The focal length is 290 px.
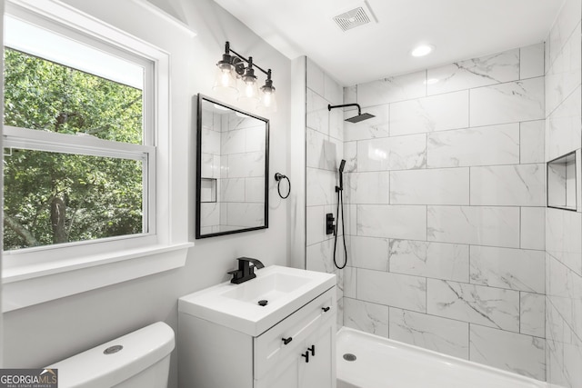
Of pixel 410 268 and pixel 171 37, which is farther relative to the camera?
pixel 410 268

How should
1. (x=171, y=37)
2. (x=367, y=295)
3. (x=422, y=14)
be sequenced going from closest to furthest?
(x=171, y=37) → (x=422, y=14) → (x=367, y=295)

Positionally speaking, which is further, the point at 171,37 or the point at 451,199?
the point at 451,199

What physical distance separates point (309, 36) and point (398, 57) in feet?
2.49

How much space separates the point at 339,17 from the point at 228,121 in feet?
3.02

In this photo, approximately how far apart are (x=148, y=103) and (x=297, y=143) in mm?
1093

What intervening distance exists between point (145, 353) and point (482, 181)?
7.85 ft

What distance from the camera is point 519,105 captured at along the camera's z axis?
6.92 ft

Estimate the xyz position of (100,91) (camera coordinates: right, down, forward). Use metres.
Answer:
(-0.84, -0.45, 1.28)

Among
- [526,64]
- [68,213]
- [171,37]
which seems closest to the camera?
[68,213]

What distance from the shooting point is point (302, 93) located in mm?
2236

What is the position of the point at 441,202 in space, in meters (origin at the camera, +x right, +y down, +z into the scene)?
(1.22, 0.07, 2.37)

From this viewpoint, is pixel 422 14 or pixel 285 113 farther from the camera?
pixel 285 113

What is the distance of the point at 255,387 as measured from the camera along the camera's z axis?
1.20 m

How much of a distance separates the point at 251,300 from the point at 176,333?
0.43 metres

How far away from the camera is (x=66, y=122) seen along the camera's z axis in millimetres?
1163

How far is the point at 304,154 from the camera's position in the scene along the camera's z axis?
2209mm

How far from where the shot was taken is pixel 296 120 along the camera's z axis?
7.34ft

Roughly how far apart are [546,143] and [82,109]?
271 centimetres

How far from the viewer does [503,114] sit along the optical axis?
2.16 metres

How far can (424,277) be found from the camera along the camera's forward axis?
244 cm

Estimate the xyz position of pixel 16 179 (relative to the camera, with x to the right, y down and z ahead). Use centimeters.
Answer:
(-98, -5, 104)

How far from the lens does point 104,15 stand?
116 centimetres
